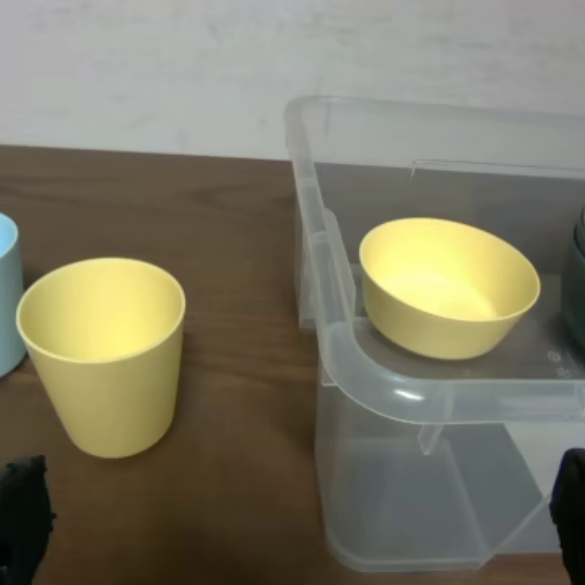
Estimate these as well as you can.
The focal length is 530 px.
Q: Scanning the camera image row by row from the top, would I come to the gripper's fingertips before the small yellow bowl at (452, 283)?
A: no
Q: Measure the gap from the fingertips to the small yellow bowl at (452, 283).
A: ~33.6 cm
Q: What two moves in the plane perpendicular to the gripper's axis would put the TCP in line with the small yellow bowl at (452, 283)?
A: 12.4 cm to the right / 9.9 cm down
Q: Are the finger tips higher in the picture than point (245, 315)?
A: no
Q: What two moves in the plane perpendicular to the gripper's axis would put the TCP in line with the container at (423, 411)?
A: 4.0 cm to the right / 2.8 cm down
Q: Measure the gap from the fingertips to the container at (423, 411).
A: ~7.2 cm
